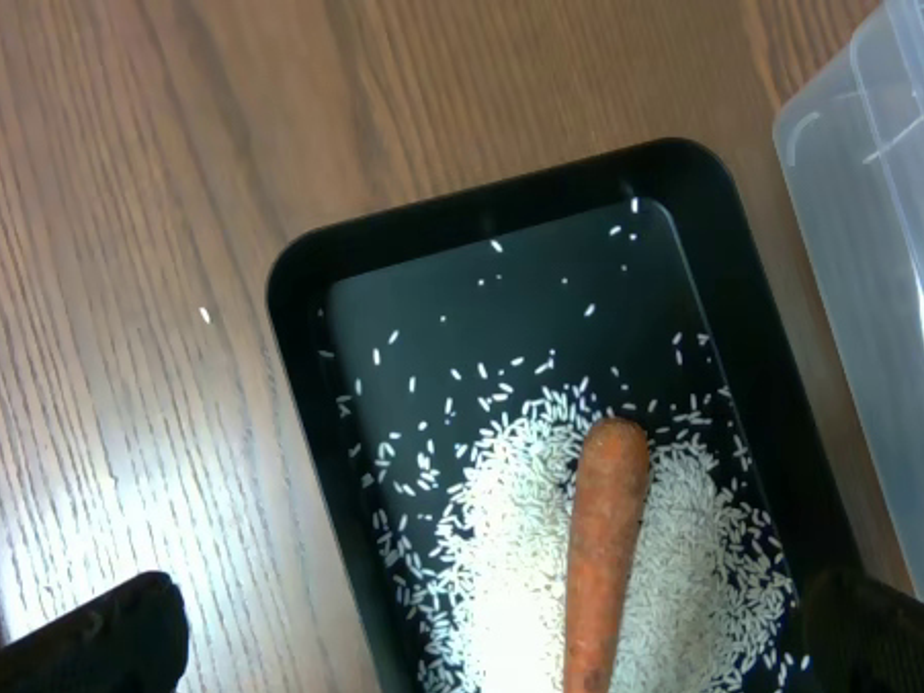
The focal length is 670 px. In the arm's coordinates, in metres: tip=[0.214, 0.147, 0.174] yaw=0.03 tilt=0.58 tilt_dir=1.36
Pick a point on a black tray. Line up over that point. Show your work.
Black tray: pixel (400, 267)
Spot straight below the gripper: (418, 499)
Gap right in the image: about -0.010 m
Gap up in the image: about 0.096 m
Image right, in the arm's axes = (cos(yaw), sin(yaw)) = (cos(0.03), sin(0.03)) = (1.000, 0.030)
Image up, in the arm's axes = (-sin(yaw), cos(yaw)) = (-0.030, 1.000)
Move = gap right * image right + gap up * image up = -0.010 * (1.000, 0.030) + 0.096 * (-0.030, 1.000) = (-0.013, 0.096) m
New position = tip + move = (0.214, 0.147) + (-0.013, 0.096) = (0.201, 0.243) m
Length of the move = sqrt((-0.013)^2 + 0.096^2) = 0.097 m
Lined up to begin with (within 0.02 m)? 0.097 >= 0.02, so no
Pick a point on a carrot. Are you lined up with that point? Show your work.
Carrot: pixel (615, 452)
Spot straight below the gripper: (418, 499)
Gap right in the image: about 0.075 m
Gap up in the image: about 0.021 m
Image right, in the arm's axes = (cos(yaw), sin(yaw)) = (cos(0.03), sin(0.03)) = (1.000, 0.030)
Image up, in the arm's axes = (-sin(yaw), cos(yaw)) = (-0.030, 1.000)
Move = gap right * image right + gap up * image up = 0.075 * (1.000, 0.030) + 0.021 * (-0.030, 1.000) = (0.074, 0.023) m
New position = tip + move = (0.214, 0.147) + (0.074, 0.023) = (0.288, 0.170) m
Length of the move = sqrt(0.074^2 + 0.023^2) = 0.077 m
Lined up (within 0.02 m)? 0.077 >= 0.02, so no
